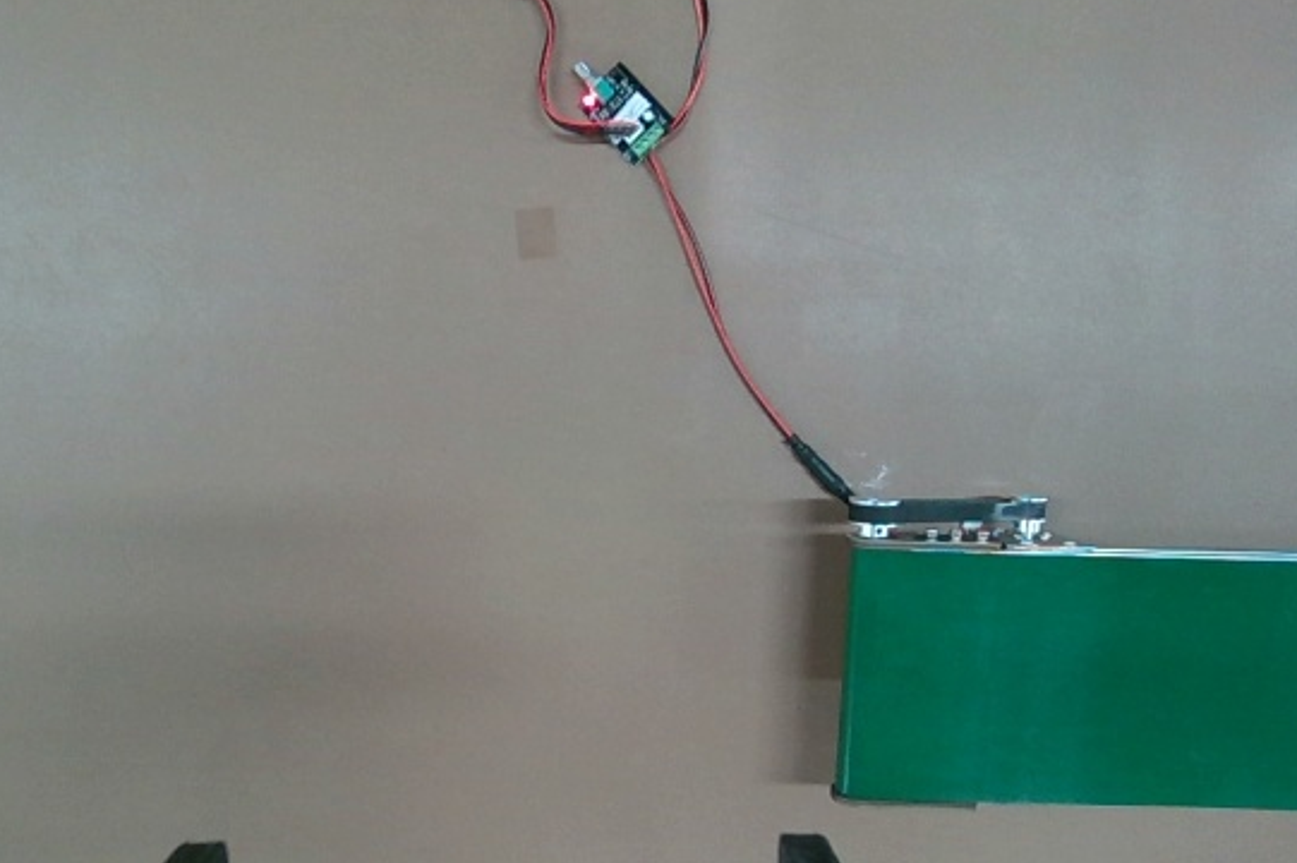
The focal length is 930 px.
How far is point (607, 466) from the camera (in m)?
0.585
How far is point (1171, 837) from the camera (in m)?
0.607
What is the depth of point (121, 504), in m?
0.597
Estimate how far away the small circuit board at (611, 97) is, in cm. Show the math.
True size ≈ 6.7 cm
Endpoints: (579, 63), (656, 145)
Size in pixels = √((656 - 579)² + (145 - 63)²) = 112 px
Distance = focal length · true size / size in pixels = 930 · 6.7 / 112 = 55.6 cm
